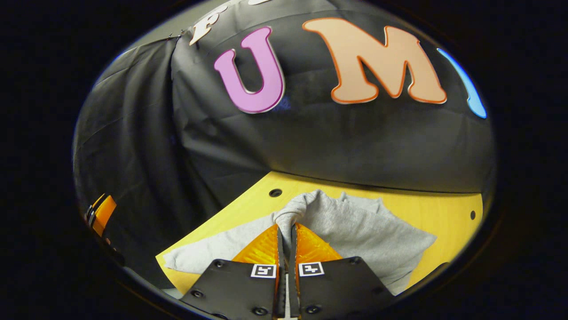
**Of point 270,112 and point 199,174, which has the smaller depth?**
point 270,112

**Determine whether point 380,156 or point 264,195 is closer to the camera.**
point 380,156

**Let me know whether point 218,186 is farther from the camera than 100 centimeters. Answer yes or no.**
No.

